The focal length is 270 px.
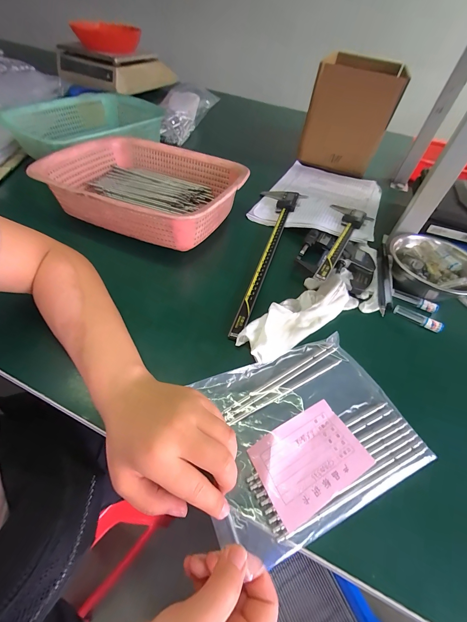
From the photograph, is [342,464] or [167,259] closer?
[342,464]

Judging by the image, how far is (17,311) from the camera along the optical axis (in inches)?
11.46

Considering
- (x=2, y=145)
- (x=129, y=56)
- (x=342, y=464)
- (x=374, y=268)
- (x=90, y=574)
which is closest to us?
(x=342, y=464)

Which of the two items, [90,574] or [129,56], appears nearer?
[90,574]

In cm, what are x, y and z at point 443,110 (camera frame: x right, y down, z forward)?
(41.1, -39.2, 52.0)

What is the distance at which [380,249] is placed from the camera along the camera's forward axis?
43.0 centimetres

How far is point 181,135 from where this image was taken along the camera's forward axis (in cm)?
66.3

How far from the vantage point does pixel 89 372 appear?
9.25 inches

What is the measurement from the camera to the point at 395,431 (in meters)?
0.256

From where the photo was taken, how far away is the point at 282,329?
0.320 m

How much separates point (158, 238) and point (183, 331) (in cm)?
14.3

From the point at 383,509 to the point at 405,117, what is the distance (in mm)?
1012

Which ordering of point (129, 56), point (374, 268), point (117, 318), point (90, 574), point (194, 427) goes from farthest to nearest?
point (129, 56), point (90, 574), point (374, 268), point (117, 318), point (194, 427)

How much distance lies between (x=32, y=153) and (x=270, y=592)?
0.724 meters

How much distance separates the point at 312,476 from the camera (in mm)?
223

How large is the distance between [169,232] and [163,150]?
0.227 meters

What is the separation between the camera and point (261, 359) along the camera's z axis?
0.287m

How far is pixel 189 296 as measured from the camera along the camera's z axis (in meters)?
0.372

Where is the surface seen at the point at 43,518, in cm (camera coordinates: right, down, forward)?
(-19.1, 20.9, 26.7)

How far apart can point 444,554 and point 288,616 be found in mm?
536

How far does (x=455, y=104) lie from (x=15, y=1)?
180.5 centimetres

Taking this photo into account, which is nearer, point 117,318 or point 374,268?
point 117,318

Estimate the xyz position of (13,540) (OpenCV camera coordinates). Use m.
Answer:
(-0.209, 0.218, 0.253)
